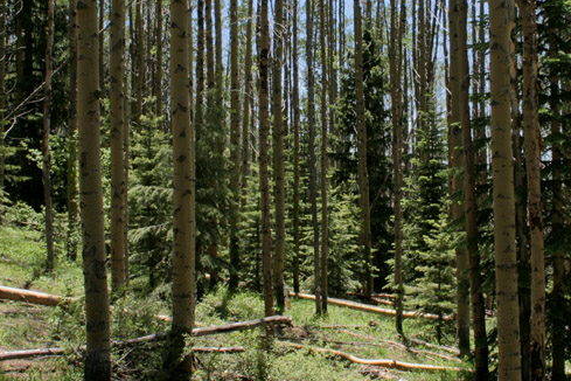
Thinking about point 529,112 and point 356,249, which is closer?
point 529,112

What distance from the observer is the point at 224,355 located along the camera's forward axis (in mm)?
7837

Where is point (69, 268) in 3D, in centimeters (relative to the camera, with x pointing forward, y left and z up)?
(1499, 479, -170)

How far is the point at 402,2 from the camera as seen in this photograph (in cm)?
1648

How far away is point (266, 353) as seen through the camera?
7663 millimetres

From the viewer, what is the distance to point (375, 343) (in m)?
11.5

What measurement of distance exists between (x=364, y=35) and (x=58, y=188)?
1244 cm

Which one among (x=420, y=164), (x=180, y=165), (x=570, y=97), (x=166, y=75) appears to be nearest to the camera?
(x=180, y=165)

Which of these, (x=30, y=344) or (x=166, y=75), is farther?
(x=166, y=75)

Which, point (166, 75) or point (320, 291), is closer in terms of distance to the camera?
point (320, 291)

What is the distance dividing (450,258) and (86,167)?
777cm

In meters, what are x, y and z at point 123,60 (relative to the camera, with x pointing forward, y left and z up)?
(7.29, 1.81, 1.47)

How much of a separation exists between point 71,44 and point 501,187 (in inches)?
421

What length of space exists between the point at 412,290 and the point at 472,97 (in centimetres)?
499

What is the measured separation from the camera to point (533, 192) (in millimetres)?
7148

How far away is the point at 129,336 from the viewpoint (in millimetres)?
7443

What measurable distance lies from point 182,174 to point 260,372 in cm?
234

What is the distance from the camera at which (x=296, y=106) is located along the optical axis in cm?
1813

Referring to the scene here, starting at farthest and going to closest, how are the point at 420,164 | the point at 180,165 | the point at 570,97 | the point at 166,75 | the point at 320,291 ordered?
the point at 166,75
the point at 420,164
the point at 320,291
the point at 570,97
the point at 180,165

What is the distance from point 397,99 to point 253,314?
6.65 m

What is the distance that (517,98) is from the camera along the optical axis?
9.31 meters

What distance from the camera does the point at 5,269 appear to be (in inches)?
485

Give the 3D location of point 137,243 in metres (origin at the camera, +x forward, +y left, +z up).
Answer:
(12.16, 2.69, -0.95)
